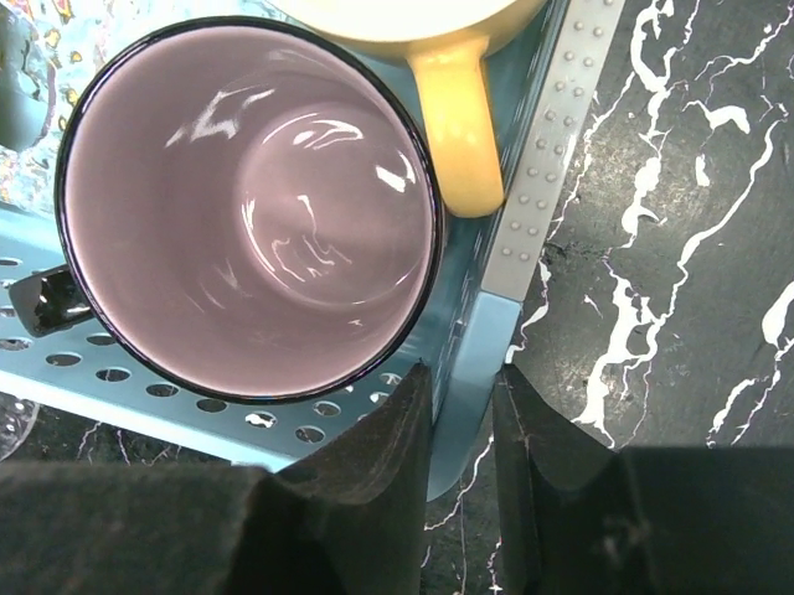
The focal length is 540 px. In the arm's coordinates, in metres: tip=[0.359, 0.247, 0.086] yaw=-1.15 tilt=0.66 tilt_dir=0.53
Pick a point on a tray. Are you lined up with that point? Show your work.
Tray: pixel (66, 371)
Where the gripper would land, going straight down: (442, 366)
Offset right in the picture ≈ -0.104 m
Offset up in the picture ≈ 0.000 m
Picture right, in the arm's axes = (cos(yaw), sin(yaw)) = (cos(-1.15), sin(-1.15)) = (0.408, -0.913)
Picture up, in the arm's axes = (-sin(yaw), cos(yaw)) = (0.913, 0.408)
Move = offset right · picture right + offset up · picture up = -0.104 · (0.408, -0.913) + 0.000 · (0.913, 0.408) = (-0.042, 0.095) m
Target = tip + move = (0.359, 0.247) + (-0.042, 0.095) = (0.317, 0.342) m
Length of the move = √((-0.042)² + 0.095²) = 0.104 m
Lined up (within 0.02 m)? 0.104 ≥ 0.02, so no
